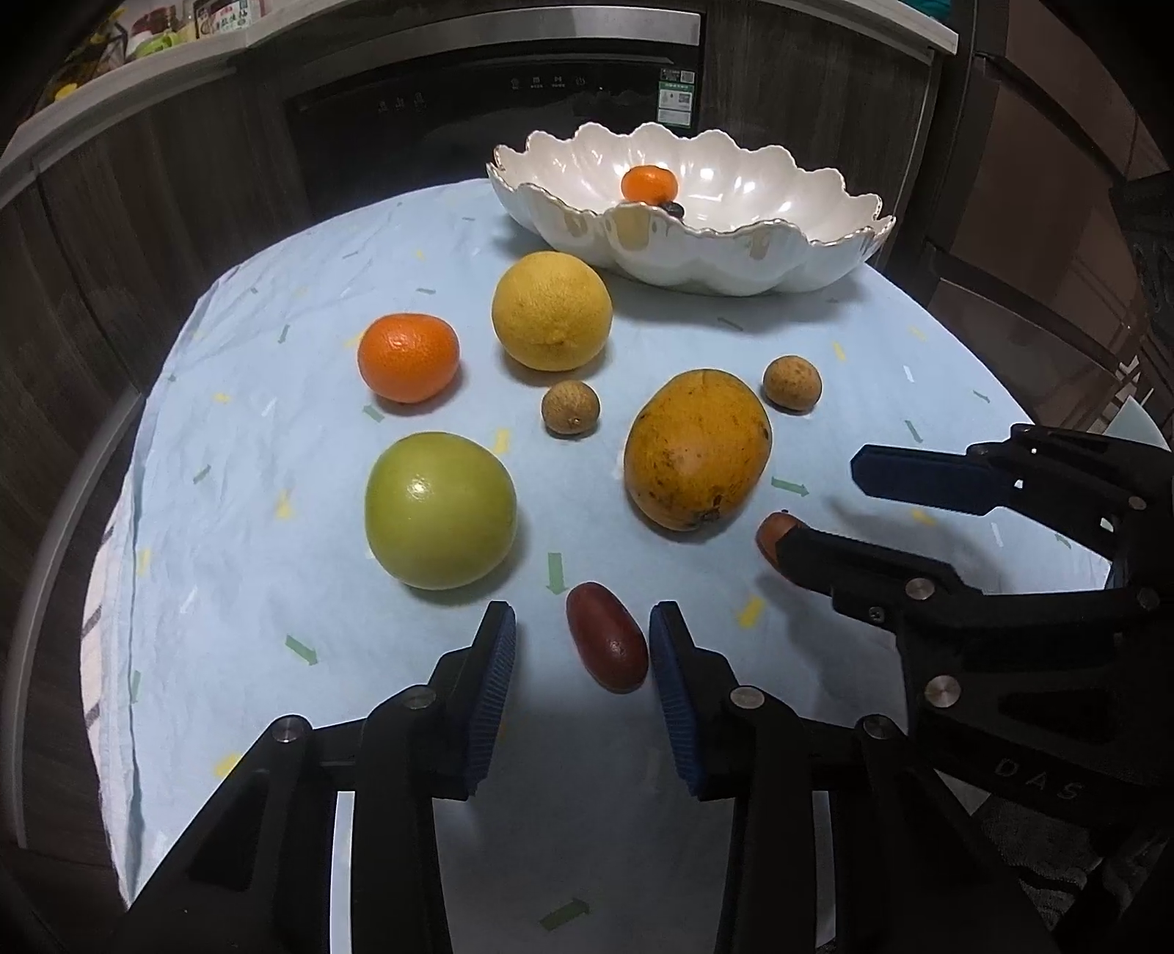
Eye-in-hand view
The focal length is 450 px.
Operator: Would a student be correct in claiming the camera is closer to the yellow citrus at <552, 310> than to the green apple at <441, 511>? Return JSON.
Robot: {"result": "no"}
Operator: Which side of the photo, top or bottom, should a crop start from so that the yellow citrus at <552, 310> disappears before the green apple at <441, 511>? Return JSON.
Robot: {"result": "top"}
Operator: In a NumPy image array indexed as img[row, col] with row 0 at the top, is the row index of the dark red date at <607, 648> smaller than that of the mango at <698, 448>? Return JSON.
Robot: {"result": "no"}
